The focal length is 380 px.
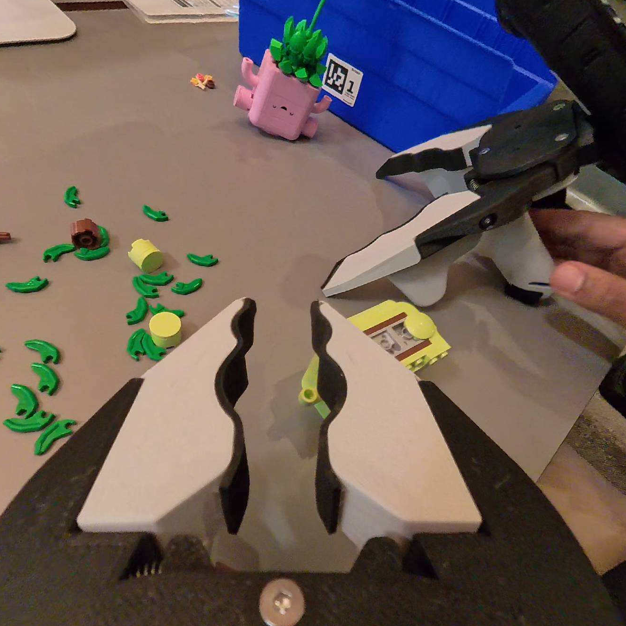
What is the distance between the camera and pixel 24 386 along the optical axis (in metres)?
0.167

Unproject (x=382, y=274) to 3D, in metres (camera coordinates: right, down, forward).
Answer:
(0.040, -0.021, 0.236)

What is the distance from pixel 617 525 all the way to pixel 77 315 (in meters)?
0.358

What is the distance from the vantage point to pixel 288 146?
1.154ft

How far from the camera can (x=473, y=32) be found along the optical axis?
468 millimetres

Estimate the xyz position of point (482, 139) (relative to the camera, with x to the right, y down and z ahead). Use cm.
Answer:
(10.4, -10.6, 25.6)

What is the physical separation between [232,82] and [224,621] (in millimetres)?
448

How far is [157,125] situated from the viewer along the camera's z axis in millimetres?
321

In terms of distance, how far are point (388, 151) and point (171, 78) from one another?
0.711 ft

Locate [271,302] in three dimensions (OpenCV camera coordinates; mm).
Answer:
(-28, -5, 240)

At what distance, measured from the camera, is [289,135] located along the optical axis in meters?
0.349

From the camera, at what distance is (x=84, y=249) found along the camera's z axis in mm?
223

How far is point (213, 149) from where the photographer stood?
12.63 inches

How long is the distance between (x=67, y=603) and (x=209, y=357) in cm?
6.0

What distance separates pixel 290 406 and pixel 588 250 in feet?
0.658

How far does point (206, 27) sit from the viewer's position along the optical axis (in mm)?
459

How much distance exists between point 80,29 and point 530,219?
0.444 m

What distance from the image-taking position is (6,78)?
1.009ft
